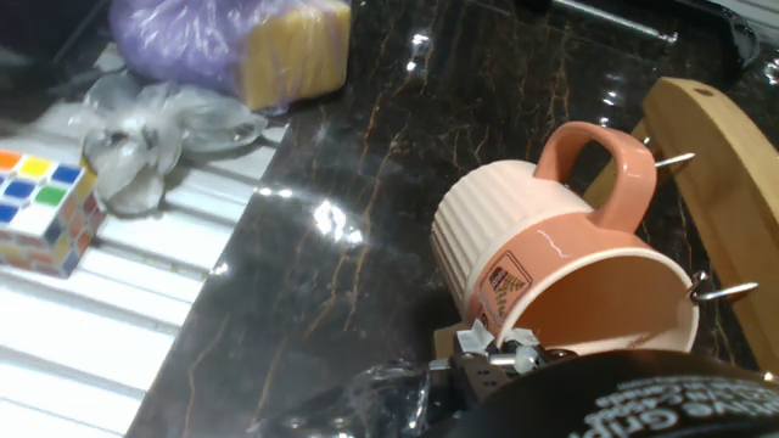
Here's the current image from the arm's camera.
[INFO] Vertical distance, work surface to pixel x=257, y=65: 61 mm
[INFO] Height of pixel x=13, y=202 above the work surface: 55 mm
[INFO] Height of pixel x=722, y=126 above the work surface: 218 mm
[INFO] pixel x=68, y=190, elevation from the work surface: 55 mm
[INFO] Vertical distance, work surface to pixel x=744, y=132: 218 mm
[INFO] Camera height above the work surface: 351 mm
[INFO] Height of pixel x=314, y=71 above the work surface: 42 mm
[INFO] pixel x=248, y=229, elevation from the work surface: 0 mm
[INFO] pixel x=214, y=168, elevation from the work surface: 0 mm
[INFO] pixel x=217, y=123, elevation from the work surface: 33 mm
